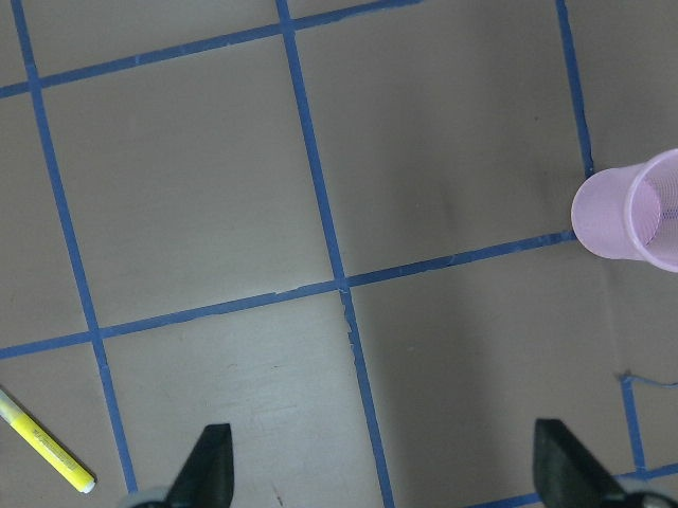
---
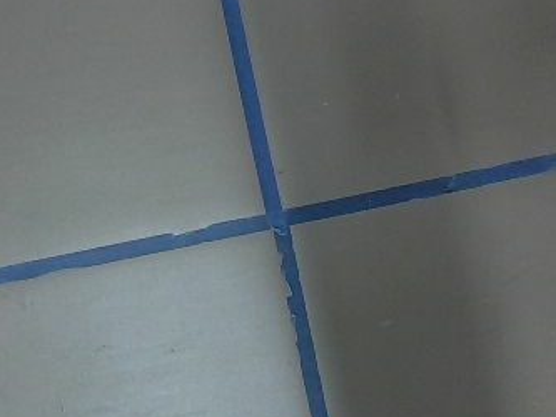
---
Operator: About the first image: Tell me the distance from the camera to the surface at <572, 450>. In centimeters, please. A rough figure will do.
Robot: ~12 centimetres
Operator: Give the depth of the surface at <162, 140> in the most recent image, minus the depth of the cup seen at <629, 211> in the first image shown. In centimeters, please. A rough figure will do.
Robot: 10 centimetres
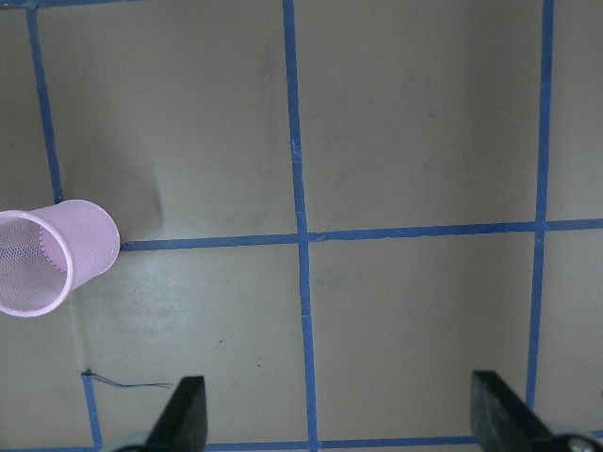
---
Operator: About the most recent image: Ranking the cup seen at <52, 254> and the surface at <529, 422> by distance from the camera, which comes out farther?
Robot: The cup seen at <52, 254>
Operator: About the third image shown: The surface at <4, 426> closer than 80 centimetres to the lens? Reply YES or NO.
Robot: YES
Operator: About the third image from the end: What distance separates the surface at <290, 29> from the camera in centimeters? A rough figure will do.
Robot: ~45 centimetres
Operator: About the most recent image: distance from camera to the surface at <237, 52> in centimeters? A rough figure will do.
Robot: ~41 centimetres
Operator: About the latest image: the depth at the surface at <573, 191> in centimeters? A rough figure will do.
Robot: ~43 centimetres
